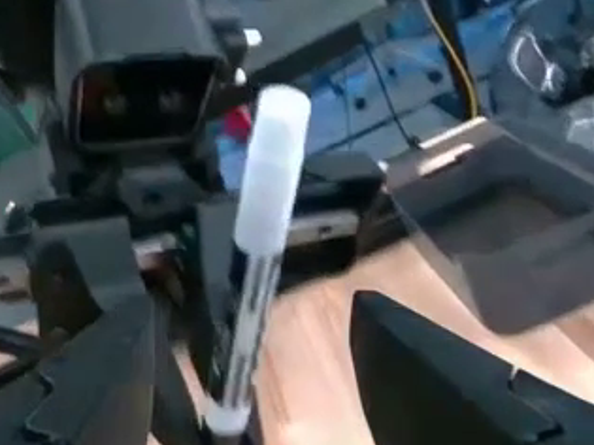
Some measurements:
Query: which is deeper the point at <519, 97> or the point at <195, 296>
Result: That would be the point at <519, 97>.
Query: what depth is the point at <481, 291> at
Roughly is fine.
Result: The depth is 47 centimeters.
Query: How far does the camera sit from the point at <451, 25>? Roughly is fine.
Result: Depth: 252 centimeters.
Query: Please tell me the depth of the point at <10, 395> as seen from the camera. Roughly is fine.
Result: I'd say 6 centimeters.
Query: What is the distance between the camera and the point at <434, 68>? Roughly is fine.
Result: Roughly 341 centimeters.
Query: what is distance of the point at <547, 25> to the camera
Roughly is fine.
Result: About 199 centimeters.
Query: Could you tell me how far apart the point at <195, 296> and the point at <451, 25> really are? Roughly is fine.
Result: Close to 254 centimeters.
Query: What's the as-the-crow-flies distance from the point at <481, 291> to the point at <10, 395>? Roughly is fine.
Result: It's about 44 centimeters.
